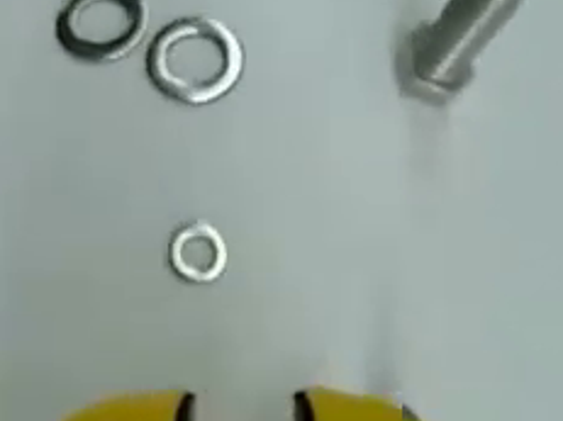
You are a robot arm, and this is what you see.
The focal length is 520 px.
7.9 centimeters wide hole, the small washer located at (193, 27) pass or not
yep
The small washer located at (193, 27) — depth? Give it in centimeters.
Depth: 18.9 centimeters.
